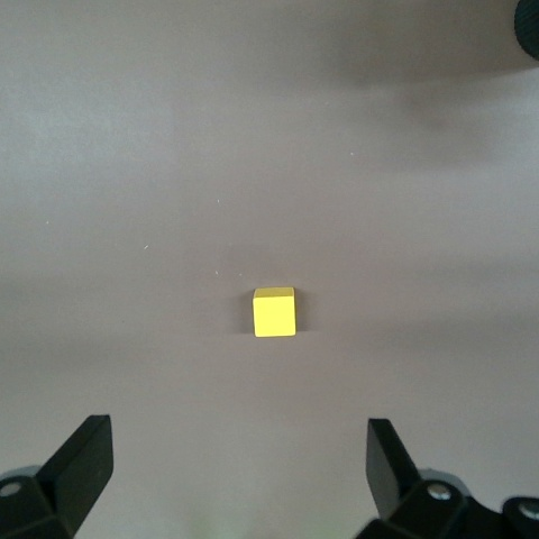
Is the yellow block at pixel (x=272, y=313) positioned to the left or right of the gripper in this frame?

right

